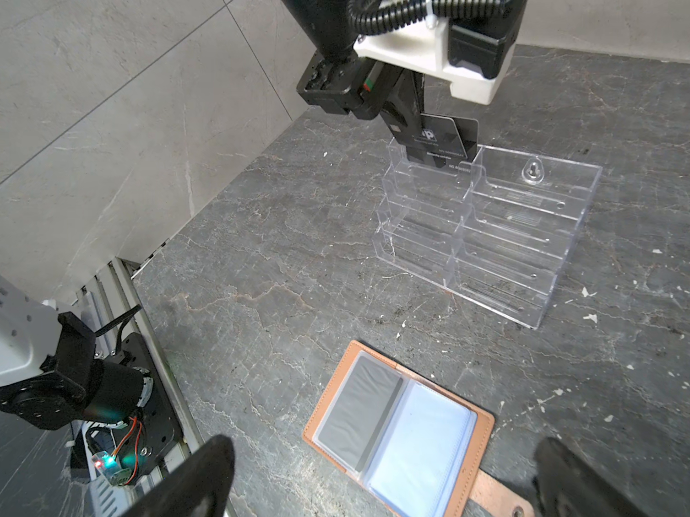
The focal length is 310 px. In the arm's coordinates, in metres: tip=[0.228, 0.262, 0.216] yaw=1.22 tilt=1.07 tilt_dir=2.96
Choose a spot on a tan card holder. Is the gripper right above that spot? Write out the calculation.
Tan card holder: at (475, 485)
Where the gripper would land: (453, 472)
Error right in the picture: about 0.017 m
Error up in the picture: about -0.008 m
Picture right, in the arm's axes = (cos(yaw), sin(yaw)) = (cos(1.22), sin(1.22)) = (0.344, 0.939)
Picture up, in the arm's axes = (-sin(yaw), cos(yaw)) = (-0.939, 0.344)
Move = error right * picture right + error up * picture up = 0.017 * (0.344, 0.939) + (-0.008) * (-0.939, 0.344) = (0.013, 0.013) m
New position = tip + move = (0.228, 0.262) + (0.013, 0.013) = (0.241, 0.275) m
Distance to move = sqrt(0.013^2 + 0.013^2) = 0.018 m
Lined up (within 0.02 m)? 0.018 < 0.02, so yes
